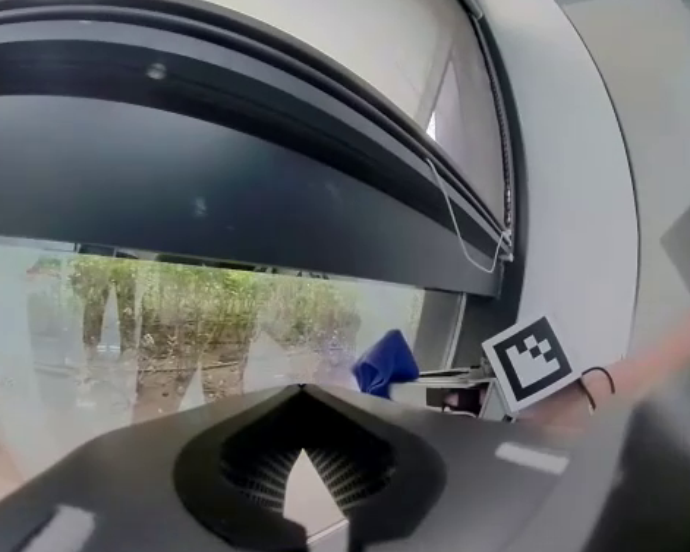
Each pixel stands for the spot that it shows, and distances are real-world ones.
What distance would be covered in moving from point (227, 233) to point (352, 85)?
0.12m

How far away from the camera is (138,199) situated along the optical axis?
65 mm

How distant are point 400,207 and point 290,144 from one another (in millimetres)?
102

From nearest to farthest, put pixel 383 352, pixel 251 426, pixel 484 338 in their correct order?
pixel 251 426
pixel 383 352
pixel 484 338

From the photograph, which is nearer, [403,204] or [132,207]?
[132,207]

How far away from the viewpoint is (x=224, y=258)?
0.307 ft

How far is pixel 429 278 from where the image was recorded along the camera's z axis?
0.22 m

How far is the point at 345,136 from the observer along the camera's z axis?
0.376ft

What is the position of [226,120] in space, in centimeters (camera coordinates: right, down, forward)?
(-5.4, -7.6, 8.3)

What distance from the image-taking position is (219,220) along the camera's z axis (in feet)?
0.29

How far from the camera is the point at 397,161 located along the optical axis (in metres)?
0.14

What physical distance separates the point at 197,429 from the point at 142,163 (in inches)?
4.23

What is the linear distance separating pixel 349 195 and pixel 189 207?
0.309 ft

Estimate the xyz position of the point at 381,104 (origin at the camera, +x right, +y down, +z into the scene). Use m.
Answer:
(0.030, -0.121, 0.137)

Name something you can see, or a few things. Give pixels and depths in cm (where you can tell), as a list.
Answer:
- glass (104, 336)
- cloth (384, 362): 24.8 cm

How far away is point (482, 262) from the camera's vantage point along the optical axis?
0.34m

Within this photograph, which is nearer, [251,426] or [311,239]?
[251,426]

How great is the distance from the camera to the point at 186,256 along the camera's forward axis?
0.269 feet
